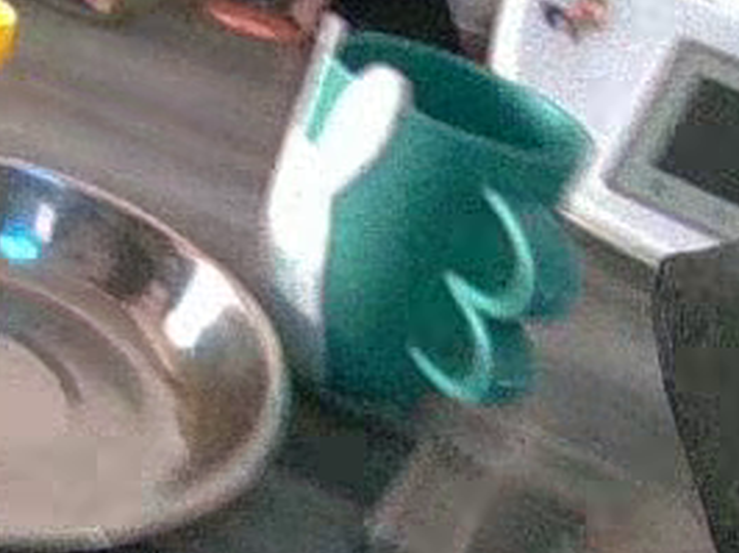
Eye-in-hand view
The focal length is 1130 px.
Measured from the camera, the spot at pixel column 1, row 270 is 30.5 cm away.
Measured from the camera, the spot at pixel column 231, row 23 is 63.7 cm away.
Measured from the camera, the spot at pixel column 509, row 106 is 35.1 cm away.
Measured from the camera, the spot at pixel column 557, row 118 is 34.2 cm away.
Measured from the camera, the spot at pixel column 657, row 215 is 50.1 cm away.
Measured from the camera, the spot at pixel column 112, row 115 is 46.1 cm away.
